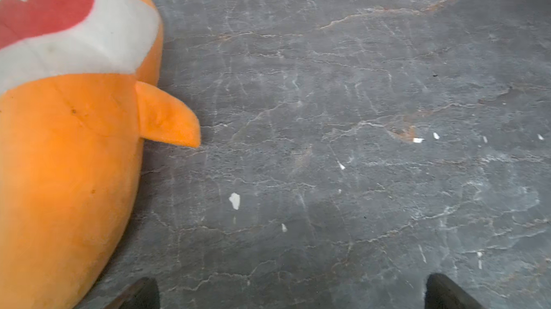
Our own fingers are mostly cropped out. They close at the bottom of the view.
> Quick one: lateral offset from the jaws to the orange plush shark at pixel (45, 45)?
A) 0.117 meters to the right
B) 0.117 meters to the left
B
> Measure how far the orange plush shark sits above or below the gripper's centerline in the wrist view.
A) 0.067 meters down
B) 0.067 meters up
B
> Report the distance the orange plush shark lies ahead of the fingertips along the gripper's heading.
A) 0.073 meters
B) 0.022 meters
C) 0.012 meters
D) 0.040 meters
A
